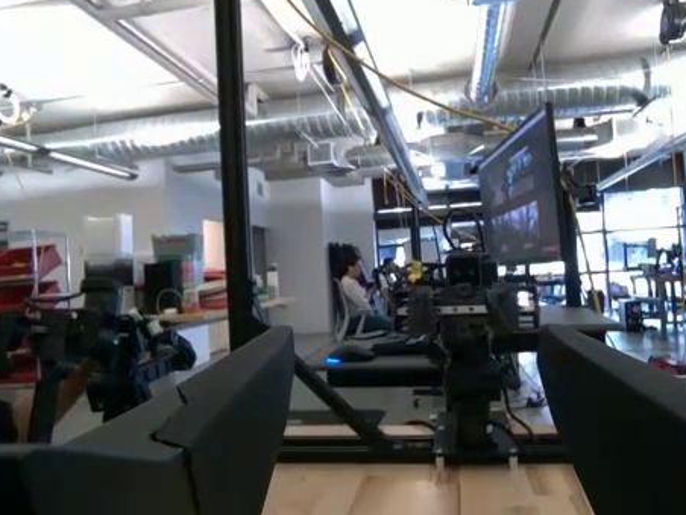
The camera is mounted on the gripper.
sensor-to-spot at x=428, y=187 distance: 5.4m
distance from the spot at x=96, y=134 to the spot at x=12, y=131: 0.8m
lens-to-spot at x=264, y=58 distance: 4.0m
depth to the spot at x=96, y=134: 4.9m
